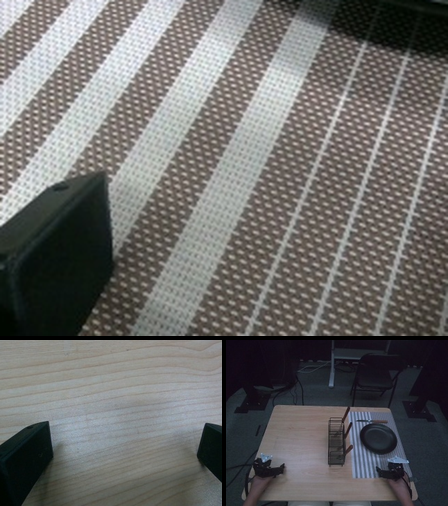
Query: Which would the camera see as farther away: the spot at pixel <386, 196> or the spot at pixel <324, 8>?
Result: That would be the spot at pixel <324, 8>.
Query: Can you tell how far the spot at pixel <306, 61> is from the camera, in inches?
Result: The camera is 5.0 inches from the spot at pixel <306, 61>.
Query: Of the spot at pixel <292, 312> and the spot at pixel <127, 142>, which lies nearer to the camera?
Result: The spot at pixel <292, 312>, I think.
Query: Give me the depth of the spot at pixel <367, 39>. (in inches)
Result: The spot at pixel <367, 39> sits about 5.1 inches away.
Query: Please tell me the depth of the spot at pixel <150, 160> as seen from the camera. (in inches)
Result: It's 4.5 inches away.
